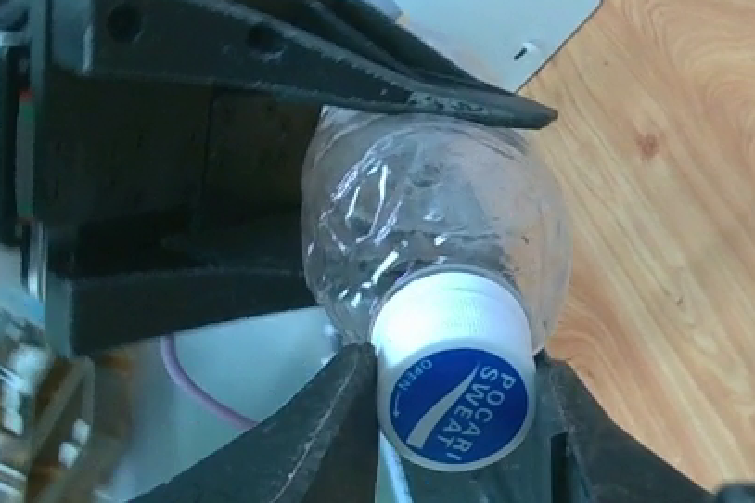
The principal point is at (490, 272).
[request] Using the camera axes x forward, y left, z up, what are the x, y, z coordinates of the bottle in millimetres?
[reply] (175, 12, 10)
